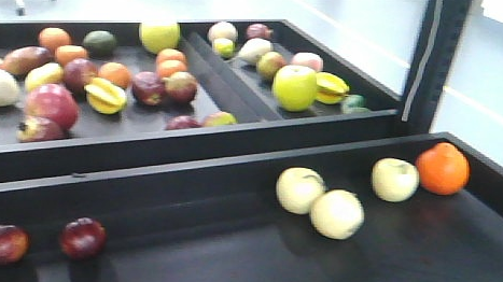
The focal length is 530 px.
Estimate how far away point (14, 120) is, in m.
1.118
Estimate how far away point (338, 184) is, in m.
1.022
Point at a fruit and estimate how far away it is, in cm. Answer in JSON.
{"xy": [443, 167], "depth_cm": 98.0}
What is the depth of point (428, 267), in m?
0.838
